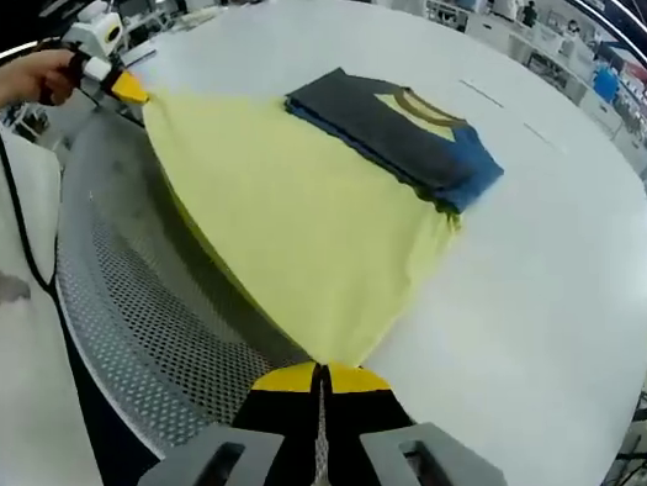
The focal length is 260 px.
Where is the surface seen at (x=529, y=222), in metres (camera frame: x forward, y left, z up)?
(0.275, -0.281, 0.030)

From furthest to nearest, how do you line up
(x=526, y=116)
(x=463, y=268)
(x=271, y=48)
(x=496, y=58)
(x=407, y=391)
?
(x=496, y=58)
(x=271, y=48)
(x=526, y=116)
(x=463, y=268)
(x=407, y=391)

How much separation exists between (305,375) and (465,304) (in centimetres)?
19.9

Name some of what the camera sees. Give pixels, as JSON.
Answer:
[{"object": "yellow t-shirt", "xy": [302, 231]}, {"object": "white table", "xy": [549, 274]}]

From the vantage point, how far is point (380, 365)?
0.673ft

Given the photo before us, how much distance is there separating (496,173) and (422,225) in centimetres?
18.2

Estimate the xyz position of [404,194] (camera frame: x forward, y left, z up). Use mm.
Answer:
(274, -89, 54)

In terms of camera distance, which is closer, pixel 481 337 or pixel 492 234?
pixel 481 337

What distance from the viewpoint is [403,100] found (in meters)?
0.384

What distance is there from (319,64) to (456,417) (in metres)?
0.633

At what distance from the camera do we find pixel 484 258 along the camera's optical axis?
25.2 centimetres

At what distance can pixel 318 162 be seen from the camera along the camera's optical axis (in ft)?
0.933

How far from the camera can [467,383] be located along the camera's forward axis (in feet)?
0.626

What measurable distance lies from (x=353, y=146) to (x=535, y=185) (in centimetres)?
30.4

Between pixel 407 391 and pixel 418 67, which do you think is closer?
pixel 407 391

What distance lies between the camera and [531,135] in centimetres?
37.6

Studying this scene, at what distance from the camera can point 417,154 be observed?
0.308 metres

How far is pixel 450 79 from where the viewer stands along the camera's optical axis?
457 millimetres
